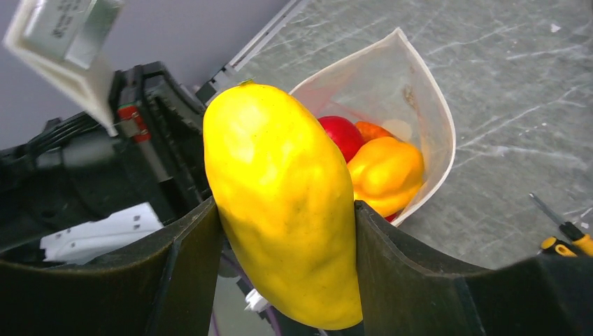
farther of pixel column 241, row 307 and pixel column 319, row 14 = pixel column 319, row 14
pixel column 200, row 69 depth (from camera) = 570 mm
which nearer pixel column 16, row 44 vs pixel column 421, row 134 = pixel column 16, row 44
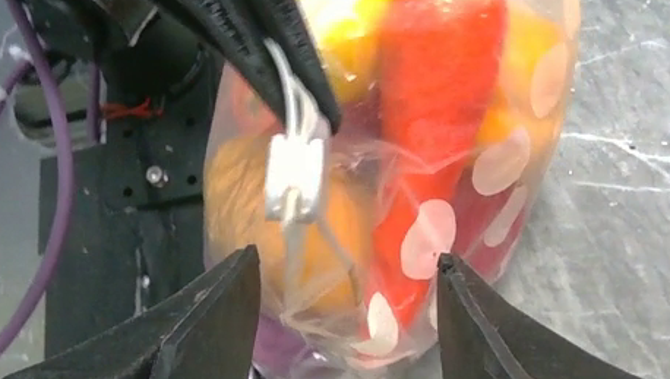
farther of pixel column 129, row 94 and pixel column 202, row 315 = pixel column 129, row 94
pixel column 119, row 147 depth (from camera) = 403 mm
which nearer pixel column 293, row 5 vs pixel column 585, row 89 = pixel column 293, row 5
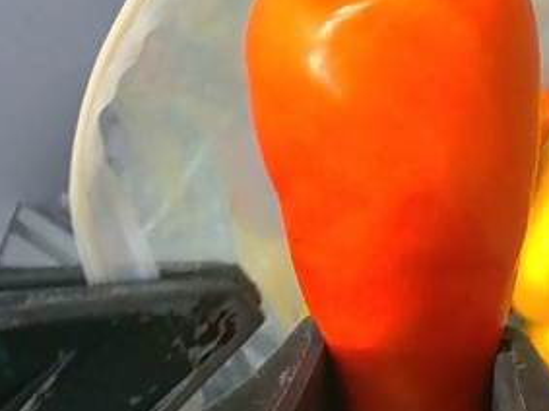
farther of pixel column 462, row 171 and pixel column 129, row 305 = pixel column 129, row 305
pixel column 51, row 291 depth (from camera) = 173 mm
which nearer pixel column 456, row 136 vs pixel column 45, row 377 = pixel column 456, row 136
